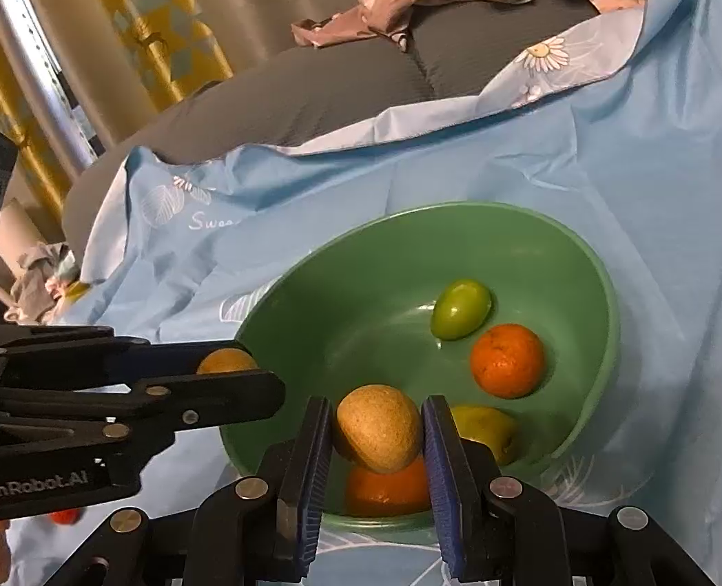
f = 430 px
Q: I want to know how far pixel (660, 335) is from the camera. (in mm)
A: 212
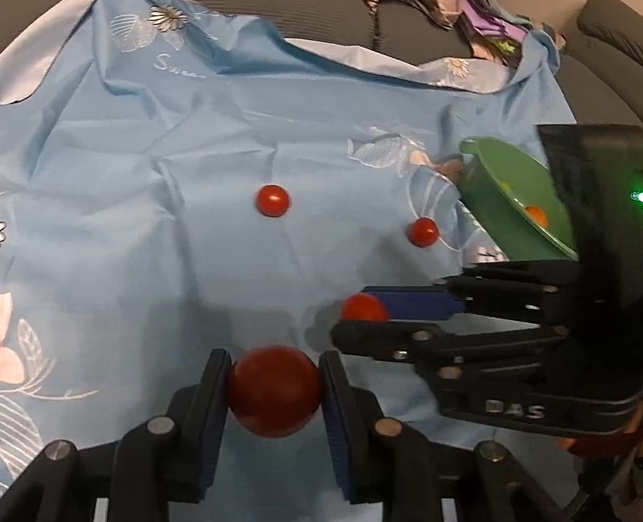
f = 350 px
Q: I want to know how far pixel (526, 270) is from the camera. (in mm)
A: 171
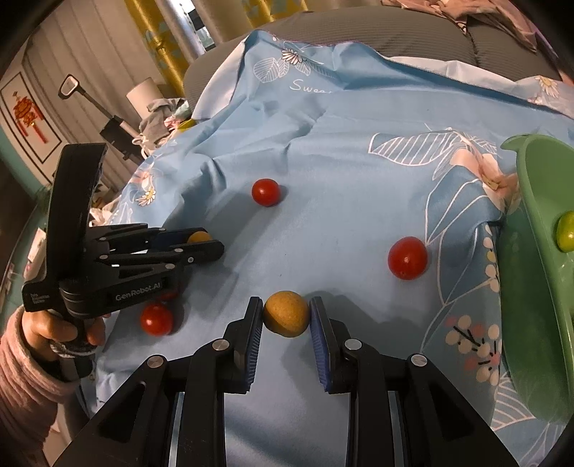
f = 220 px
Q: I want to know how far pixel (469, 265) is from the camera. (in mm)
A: 97
